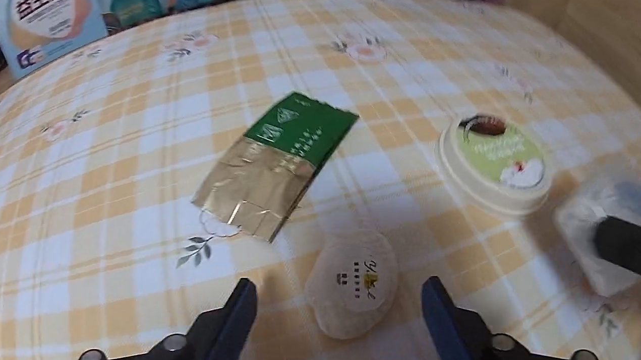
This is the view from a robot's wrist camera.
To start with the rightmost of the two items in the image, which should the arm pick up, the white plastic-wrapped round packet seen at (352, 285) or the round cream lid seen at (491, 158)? the round cream lid
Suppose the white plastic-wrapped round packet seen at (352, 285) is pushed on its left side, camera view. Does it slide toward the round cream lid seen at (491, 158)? yes
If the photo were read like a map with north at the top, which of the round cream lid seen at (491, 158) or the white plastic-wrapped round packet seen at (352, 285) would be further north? the round cream lid
